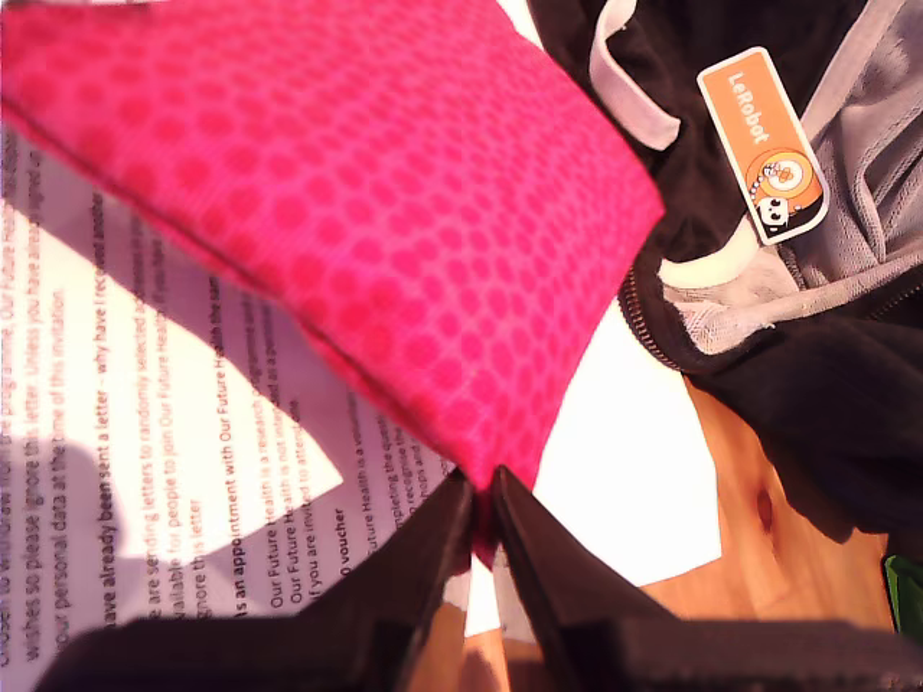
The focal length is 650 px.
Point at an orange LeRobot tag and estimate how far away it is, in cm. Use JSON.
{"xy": [763, 144], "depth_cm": 33.0}
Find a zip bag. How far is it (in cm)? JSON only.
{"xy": [391, 216], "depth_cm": 12.7}
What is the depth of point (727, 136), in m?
0.335
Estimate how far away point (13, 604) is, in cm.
12.0
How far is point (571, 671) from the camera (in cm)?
6.9
